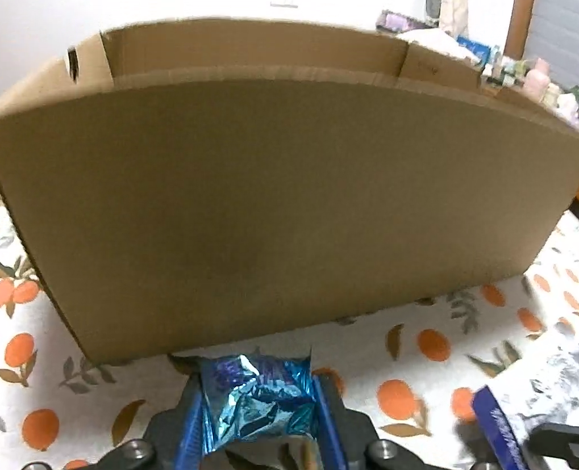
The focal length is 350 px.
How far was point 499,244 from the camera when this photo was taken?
18.6cm

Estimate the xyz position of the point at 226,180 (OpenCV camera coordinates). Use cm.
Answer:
(-1.8, -1.7, 10.3)

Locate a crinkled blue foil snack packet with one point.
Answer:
[258,405]

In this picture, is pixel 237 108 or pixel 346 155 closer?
pixel 237 108

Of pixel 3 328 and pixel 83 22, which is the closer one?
pixel 3 328

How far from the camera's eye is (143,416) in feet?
0.388

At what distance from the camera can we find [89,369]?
130mm

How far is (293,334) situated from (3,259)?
0.197 m

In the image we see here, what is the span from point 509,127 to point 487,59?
6.283 ft

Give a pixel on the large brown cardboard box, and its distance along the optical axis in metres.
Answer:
[283,212], 0.119 metres

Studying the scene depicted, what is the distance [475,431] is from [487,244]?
0.341ft

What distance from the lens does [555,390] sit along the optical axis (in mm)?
117

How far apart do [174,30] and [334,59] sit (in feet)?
0.500

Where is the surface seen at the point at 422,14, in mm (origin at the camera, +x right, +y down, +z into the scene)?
(917, -1546, 1918)

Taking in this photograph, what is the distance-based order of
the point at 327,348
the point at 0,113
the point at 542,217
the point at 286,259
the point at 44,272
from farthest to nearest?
the point at 542,217, the point at 327,348, the point at 286,259, the point at 44,272, the point at 0,113

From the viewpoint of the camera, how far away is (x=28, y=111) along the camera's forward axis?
67 mm

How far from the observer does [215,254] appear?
121 mm

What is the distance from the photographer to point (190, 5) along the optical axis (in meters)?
1.509

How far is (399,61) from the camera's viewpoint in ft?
1.064
